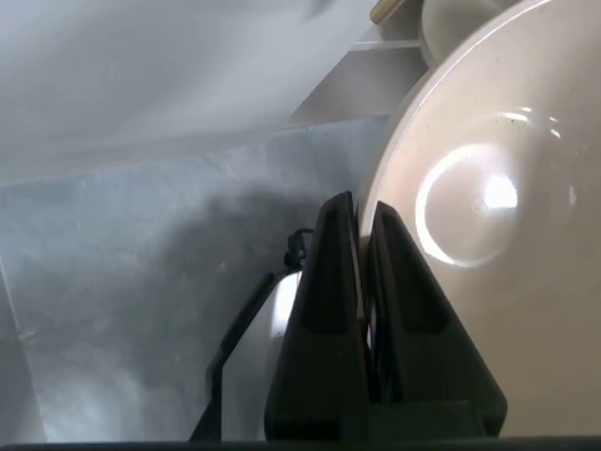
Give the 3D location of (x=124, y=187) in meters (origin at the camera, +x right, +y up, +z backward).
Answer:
(-0.299, 0.065, -0.715)

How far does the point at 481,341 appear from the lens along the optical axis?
163mm

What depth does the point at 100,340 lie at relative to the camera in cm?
70.0

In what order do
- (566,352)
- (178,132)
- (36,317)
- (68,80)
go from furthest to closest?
1. (36,317)
2. (178,132)
3. (68,80)
4. (566,352)

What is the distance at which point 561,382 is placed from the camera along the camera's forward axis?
15.0cm

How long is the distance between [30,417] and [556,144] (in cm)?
77.3

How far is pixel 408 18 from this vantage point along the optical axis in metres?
0.427

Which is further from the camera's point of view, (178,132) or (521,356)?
(178,132)

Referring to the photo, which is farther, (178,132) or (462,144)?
(178,132)

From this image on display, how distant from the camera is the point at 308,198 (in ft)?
2.711

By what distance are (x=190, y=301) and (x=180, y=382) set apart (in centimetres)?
14.5

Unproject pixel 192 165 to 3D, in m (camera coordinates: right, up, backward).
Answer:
(-0.196, 0.107, -0.754)

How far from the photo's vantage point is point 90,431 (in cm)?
69.3

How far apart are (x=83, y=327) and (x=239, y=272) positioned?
0.271 meters

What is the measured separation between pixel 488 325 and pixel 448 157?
0.072 m

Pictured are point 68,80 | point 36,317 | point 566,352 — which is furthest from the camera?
point 36,317

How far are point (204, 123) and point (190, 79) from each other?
144 mm

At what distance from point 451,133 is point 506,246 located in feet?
0.189

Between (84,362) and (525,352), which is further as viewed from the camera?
(84,362)

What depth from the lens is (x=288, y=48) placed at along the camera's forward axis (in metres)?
0.317

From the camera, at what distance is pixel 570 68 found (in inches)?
5.36

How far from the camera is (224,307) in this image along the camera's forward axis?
2.509ft

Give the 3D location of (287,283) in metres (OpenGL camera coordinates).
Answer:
(-0.018, -0.079, -0.551)
